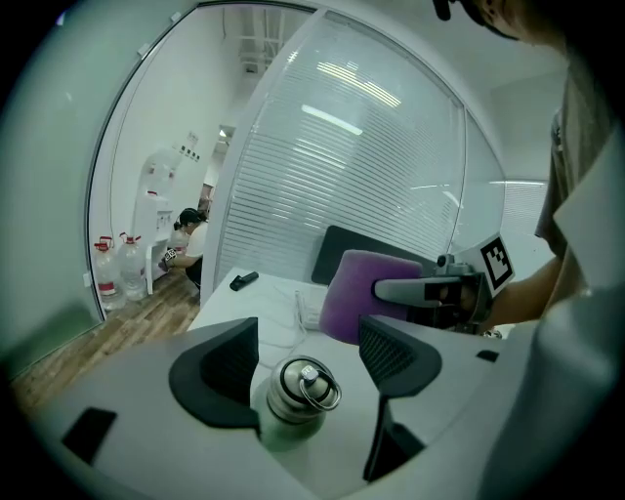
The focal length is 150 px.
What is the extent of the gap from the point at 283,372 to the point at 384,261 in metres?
0.16

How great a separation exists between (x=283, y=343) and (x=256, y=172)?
545 mm

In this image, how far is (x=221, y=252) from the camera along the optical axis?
525 mm

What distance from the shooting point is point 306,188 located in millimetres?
547

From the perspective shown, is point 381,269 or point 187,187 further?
point 187,187

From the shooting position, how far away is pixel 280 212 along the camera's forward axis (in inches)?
21.49

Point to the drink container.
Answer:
[302,390]

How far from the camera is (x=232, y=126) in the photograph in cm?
192.4

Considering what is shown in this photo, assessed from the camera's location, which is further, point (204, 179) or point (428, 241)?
point (204, 179)

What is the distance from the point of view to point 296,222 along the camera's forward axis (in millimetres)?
567

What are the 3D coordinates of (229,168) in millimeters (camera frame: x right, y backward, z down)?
(-282, -437, -275)

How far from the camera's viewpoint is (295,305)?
41.9 cm

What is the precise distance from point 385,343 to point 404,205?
785 mm

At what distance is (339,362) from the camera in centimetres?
25.3

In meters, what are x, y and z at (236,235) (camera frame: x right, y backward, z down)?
(-0.286, -0.528, -0.046)

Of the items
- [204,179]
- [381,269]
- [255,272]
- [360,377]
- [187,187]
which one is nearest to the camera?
[381,269]

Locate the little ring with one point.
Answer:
[322,388]

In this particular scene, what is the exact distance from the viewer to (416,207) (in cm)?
67.9

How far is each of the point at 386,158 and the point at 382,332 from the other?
76.3 cm
